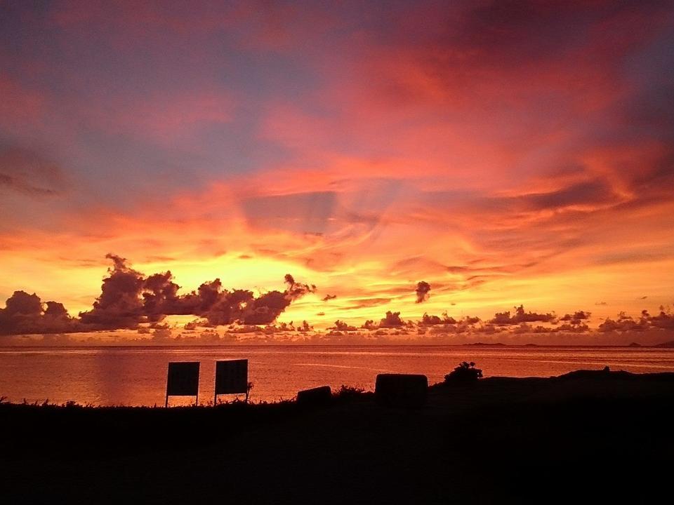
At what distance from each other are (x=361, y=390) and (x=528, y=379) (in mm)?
8813

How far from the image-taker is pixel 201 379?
7487 centimetres

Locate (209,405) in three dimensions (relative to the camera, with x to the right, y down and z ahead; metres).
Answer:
(-4.99, 6.09, 23.20)

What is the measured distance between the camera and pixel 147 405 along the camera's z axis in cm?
4387

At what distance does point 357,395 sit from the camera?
2396 cm

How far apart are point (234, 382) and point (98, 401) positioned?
1241 inches

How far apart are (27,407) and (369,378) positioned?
2167 inches

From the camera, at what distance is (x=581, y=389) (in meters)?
20.0

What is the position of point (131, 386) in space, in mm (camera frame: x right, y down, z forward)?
(-22215, 14757, 64558)

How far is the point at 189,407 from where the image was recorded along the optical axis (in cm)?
2144

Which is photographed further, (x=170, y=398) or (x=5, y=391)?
(x=5, y=391)

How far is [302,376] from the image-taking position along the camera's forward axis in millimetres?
80107

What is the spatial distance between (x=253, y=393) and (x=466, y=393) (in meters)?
32.2

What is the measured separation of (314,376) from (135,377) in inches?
977

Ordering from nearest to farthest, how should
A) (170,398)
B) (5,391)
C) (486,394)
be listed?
(486,394), (170,398), (5,391)

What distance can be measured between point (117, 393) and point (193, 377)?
130 ft

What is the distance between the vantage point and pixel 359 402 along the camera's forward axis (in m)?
21.3

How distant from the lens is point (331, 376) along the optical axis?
251 ft

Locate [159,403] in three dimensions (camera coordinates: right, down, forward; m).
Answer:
(-13.33, 11.54, 44.78)

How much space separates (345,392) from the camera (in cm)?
2494

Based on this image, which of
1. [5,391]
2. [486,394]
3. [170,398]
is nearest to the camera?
[486,394]

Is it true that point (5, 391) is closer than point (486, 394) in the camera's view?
No
